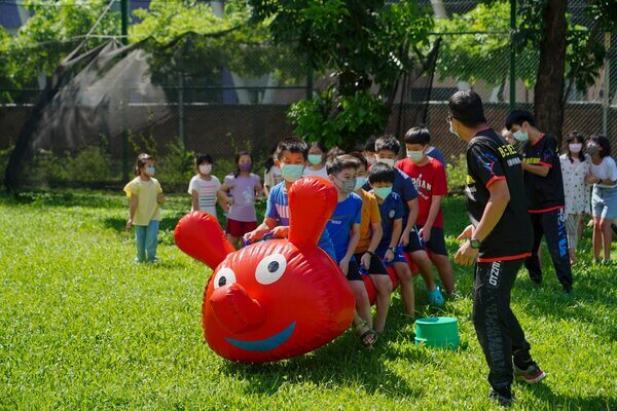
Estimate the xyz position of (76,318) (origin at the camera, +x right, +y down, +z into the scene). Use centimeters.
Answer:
(-198, 96, 769)

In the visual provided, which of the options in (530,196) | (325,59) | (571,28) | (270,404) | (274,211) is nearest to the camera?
(270,404)

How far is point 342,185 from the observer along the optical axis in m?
6.72

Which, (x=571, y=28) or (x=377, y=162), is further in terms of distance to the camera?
(x=571, y=28)

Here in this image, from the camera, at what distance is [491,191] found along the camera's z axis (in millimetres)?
5160

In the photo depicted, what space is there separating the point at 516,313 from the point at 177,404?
11.5 feet

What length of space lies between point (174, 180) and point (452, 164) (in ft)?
17.2

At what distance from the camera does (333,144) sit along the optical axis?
13.6m

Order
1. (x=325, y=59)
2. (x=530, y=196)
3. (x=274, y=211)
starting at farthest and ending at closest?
(x=325, y=59) > (x=530, y=196) > (x=274, y=211)

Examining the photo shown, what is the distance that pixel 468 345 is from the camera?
674cm

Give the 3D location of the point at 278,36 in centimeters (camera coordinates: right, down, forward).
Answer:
(-46, -255, 1353)

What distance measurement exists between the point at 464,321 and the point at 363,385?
210cm

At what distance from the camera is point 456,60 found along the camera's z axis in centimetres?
1791

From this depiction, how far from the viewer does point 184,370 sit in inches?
243

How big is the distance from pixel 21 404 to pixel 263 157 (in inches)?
430

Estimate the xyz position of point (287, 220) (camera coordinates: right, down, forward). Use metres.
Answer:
(-0.17, 0.12, 7.11)

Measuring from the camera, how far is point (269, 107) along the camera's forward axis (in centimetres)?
1620

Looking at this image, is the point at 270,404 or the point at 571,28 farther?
the point at 571,28

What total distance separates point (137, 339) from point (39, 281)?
2.73 meters

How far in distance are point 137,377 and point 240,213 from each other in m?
4.70

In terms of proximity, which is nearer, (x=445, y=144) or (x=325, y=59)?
(x=325, y=59)

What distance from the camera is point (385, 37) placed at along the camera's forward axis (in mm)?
13328

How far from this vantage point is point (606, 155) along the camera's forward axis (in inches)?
408
